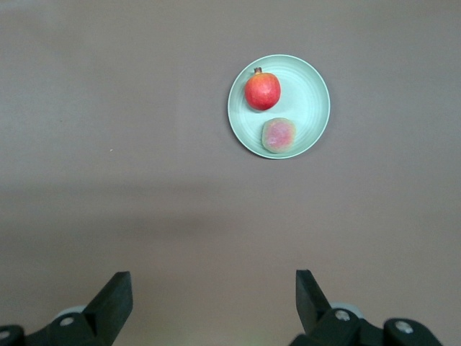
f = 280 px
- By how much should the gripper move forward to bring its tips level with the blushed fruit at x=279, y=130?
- 42.3 centimeters
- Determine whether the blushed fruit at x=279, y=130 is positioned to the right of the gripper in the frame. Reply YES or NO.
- YES
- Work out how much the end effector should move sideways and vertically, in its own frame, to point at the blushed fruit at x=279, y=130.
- 11.1 centimeters to the right, then 10.2 centimeters up
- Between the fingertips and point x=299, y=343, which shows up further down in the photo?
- point x=299, y=343
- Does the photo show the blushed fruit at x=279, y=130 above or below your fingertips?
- above
